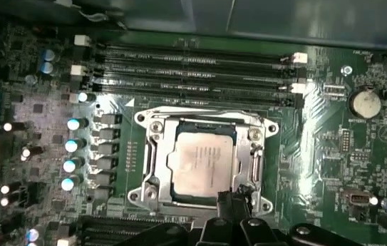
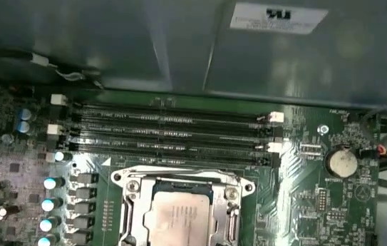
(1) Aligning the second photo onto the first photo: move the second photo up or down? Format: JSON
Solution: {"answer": "up"}
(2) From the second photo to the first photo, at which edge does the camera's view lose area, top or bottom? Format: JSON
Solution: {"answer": "top"}
